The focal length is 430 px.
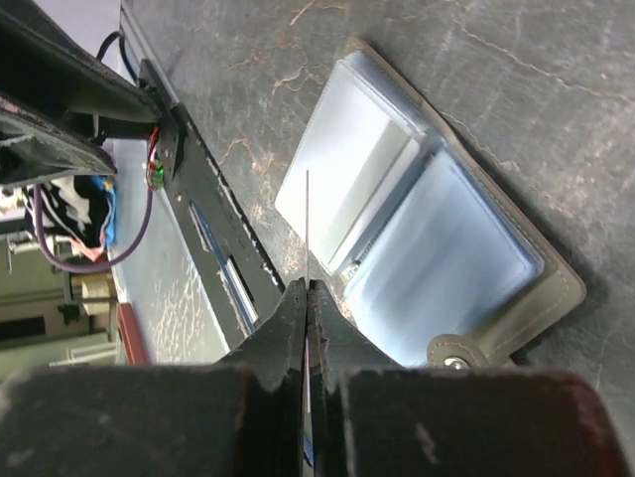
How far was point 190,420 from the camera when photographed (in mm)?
31

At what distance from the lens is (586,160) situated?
0.439 ft

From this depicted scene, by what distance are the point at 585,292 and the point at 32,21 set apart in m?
0.243

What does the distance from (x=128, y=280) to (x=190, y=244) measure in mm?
412

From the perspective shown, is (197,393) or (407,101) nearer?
(197,393)

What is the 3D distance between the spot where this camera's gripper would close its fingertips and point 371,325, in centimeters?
7.1

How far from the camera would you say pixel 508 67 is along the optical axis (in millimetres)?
153

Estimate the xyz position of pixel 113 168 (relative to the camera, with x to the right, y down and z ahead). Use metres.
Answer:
(-0.092, -0.032, 0.192)

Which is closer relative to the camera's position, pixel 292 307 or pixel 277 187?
pixel 292 307

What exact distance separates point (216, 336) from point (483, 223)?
1.063 ft

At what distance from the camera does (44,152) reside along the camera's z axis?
198mm

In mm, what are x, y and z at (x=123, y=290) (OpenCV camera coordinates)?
(-392, 105, 859)

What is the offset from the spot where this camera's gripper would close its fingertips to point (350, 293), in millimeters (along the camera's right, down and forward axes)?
(21, 11, 74)

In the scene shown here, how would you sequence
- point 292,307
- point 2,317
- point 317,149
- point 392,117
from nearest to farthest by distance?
point 292,307, point 392,117, point 317,149, point 2,317

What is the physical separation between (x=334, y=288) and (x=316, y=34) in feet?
0.488

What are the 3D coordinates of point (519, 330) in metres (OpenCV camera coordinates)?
(0.069, 0.031, 0.147)

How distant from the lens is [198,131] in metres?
0.429

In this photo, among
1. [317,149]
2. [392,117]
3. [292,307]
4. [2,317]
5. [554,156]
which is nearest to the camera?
[292,307]

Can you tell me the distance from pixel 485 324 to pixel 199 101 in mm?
362

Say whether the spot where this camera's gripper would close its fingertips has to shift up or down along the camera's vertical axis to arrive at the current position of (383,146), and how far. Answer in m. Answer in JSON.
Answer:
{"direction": "up", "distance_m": 0.057}

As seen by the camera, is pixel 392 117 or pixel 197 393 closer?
pixel 197 393

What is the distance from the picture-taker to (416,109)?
0.599 feet

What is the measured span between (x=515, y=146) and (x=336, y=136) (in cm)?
8.3

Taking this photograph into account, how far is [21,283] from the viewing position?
16.125 ft

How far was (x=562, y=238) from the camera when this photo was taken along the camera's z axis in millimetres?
142

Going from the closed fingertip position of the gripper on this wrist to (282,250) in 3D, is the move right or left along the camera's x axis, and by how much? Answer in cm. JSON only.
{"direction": "left", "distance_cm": 2.2}

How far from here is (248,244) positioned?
1.141ft
